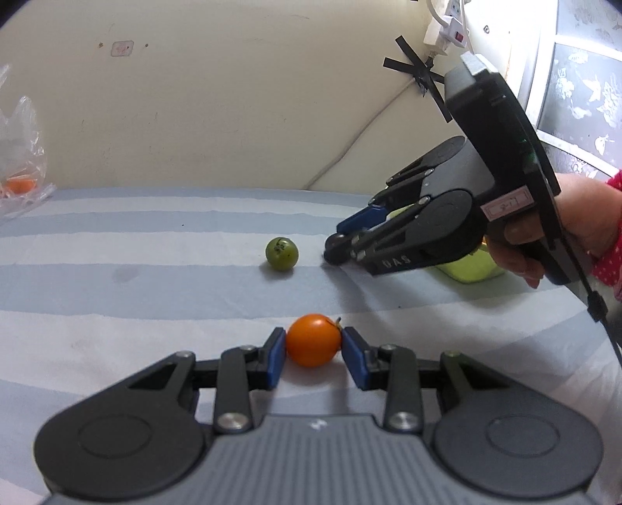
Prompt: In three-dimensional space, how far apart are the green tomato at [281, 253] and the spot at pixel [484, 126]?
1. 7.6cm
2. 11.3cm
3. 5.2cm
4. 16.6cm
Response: 4. 16.6cm

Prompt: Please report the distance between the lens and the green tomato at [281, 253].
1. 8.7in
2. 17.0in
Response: 1. 8.7in

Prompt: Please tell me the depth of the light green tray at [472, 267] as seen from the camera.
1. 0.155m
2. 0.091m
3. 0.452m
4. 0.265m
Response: 4. 0.265m

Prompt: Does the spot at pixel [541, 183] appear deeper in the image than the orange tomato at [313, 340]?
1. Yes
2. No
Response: 2. No

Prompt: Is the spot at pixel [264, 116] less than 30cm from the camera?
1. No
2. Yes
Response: 1. No

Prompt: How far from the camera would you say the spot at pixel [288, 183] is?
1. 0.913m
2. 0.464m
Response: 2. 0.464m

